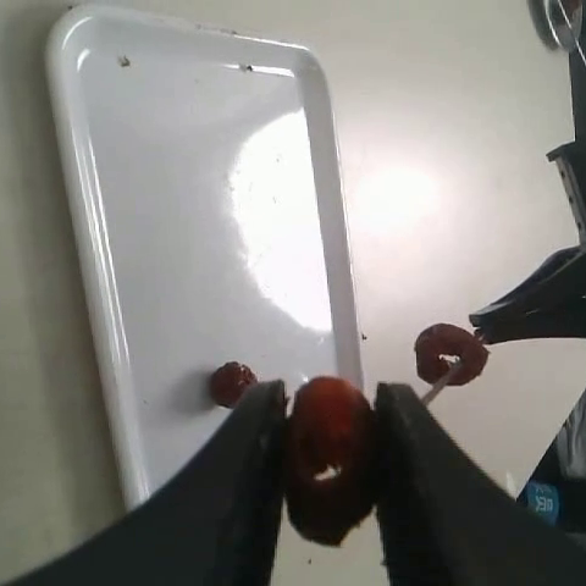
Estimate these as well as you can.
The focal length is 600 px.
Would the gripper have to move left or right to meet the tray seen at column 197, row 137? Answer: left
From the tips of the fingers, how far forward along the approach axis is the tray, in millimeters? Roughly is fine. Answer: 220
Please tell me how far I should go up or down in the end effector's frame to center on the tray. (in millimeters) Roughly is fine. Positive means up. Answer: 24
